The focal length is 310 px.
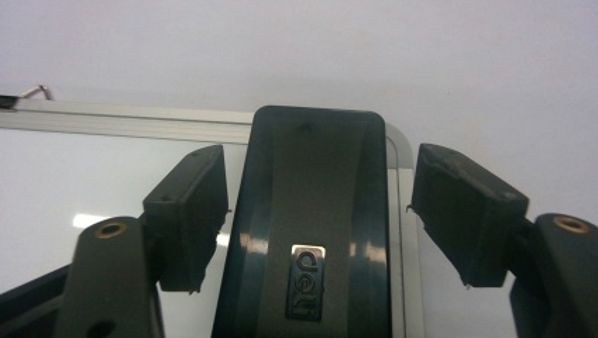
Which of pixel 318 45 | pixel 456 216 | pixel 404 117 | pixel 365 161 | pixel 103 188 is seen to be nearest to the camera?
pixel 456 216

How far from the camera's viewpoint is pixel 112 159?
0.14 metres

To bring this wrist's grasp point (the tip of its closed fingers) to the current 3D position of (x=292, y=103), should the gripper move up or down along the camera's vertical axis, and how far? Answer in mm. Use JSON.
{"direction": "up", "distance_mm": 42}

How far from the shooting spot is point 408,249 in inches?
4.66

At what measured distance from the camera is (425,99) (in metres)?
0.17

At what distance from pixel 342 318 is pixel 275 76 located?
0.435 ft

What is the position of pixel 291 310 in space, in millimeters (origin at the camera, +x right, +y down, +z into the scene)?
(-2, 40, 86)

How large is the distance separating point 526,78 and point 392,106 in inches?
3.18

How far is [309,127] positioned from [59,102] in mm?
133

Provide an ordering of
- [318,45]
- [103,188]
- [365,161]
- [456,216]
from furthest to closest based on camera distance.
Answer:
1. [318,45]
2. [103,188]
3. [365,161]
4. [456,216]

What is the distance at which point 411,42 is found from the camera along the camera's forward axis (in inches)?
7.31

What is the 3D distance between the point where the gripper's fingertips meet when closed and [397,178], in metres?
0.04

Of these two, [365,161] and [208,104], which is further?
[208,104]

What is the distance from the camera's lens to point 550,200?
138 millimetres

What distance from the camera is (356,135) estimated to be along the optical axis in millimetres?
111

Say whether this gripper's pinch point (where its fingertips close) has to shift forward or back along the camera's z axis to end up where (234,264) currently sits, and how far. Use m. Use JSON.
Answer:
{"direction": "back", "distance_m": 0.021}

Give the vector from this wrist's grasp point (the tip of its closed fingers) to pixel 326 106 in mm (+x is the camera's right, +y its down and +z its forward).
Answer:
(6, -40, 52)

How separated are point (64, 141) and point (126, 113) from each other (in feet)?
0.11

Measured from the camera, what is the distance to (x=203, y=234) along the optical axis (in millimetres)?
82

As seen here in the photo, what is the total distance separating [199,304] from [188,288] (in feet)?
0.17

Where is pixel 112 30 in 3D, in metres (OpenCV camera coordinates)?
(-0.120, -0.090, 0.196)

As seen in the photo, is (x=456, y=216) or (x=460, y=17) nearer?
(x=456, y=216)

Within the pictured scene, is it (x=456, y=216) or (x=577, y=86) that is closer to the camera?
(x=456, y=216)

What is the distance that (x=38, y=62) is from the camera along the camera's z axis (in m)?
0.18

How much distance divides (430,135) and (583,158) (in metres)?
0.07

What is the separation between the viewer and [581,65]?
0.575 ft

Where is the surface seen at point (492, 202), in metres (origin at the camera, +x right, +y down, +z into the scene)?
(0.043, 0.007, 0.068)
